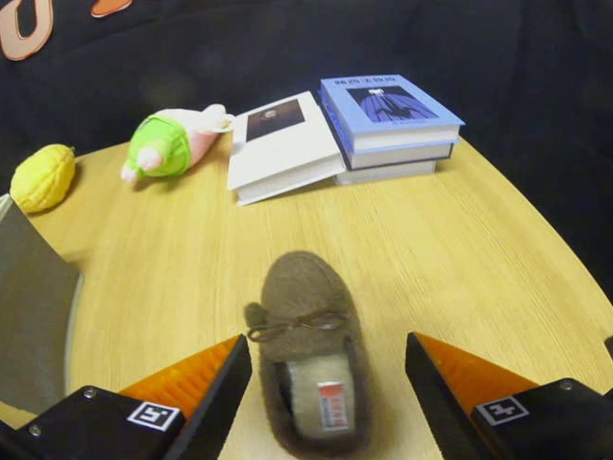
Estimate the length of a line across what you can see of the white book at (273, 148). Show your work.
Physical size ~ 16.3 cm
Opposite edges: (228, 164), (331, 130)
Size in the image = sqrt((331 - 228)**2 + (164 - 130)**2) = 108 px
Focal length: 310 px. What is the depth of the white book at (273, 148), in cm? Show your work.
Depth = focal length * physical size / size in the image = 310 * 16.3 / 108 = 46.8 cm
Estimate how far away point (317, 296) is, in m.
0.229
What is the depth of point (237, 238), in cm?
37.5
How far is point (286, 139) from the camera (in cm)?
44.7
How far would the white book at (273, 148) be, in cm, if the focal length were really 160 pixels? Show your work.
Depth = focal length * physical size / size in the image = 160 * 16.3 / 108 = 24.1 cm
